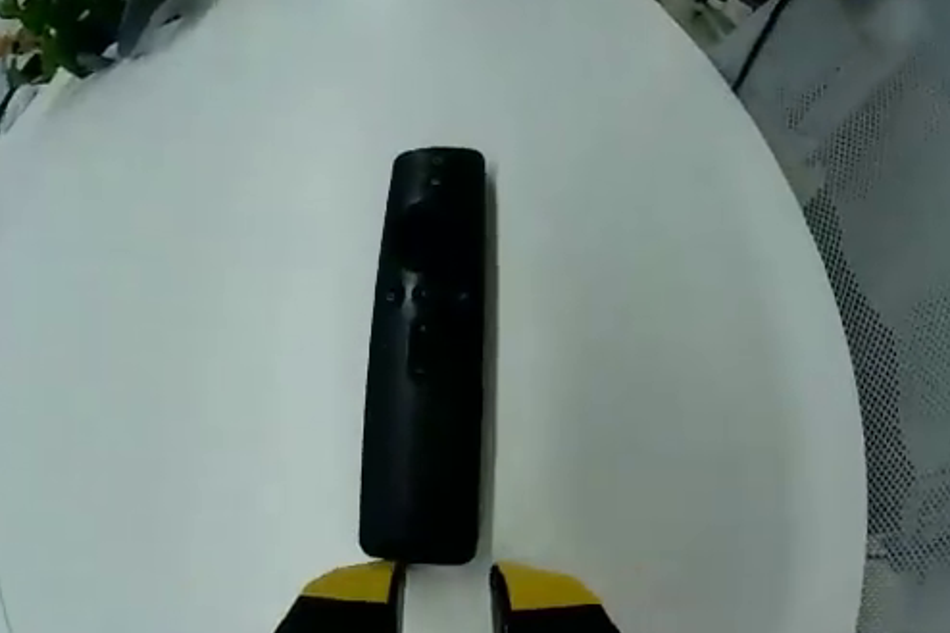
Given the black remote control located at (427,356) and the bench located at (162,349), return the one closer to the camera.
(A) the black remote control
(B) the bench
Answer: (A) the black remote control
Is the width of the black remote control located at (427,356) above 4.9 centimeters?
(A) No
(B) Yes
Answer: (A) No
